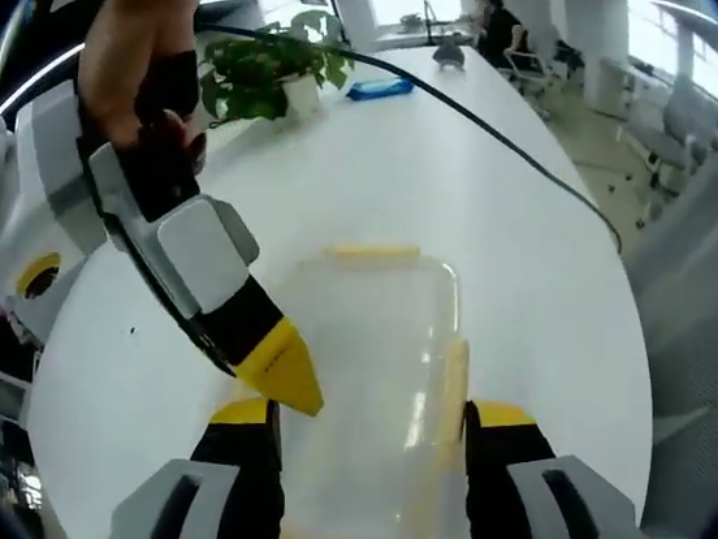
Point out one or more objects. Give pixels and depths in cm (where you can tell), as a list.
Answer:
- potted plant [268, 73]: 43.8 cm
- person [496, 21]
- clear plastic container [372, 353]
- white table [463, 197]: 29.1 cm
- black cable [513, 146]

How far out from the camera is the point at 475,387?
0.169 meters

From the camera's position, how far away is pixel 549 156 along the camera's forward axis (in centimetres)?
31.2

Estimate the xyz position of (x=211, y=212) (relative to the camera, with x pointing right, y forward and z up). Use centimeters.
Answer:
(-4.2, 6.9, 1.6)

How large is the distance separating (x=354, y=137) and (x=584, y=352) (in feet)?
1.524

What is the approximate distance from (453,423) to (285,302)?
0.181 meters

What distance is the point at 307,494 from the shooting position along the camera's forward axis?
144 millimetres

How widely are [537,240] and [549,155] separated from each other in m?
0.196

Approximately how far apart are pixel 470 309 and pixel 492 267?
0.048m

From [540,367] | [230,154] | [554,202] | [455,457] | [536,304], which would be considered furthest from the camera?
[230,154]

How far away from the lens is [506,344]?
0.594 ft

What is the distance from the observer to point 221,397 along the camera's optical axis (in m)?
0.205

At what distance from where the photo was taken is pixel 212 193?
0.468 meters

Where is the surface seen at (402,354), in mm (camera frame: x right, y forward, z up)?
(32, 198, -64)

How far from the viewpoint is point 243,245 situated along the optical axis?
0.293 ft

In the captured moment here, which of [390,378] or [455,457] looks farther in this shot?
[390,378]

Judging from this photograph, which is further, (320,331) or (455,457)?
(320,331)

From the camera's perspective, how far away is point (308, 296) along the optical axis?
0.254 m
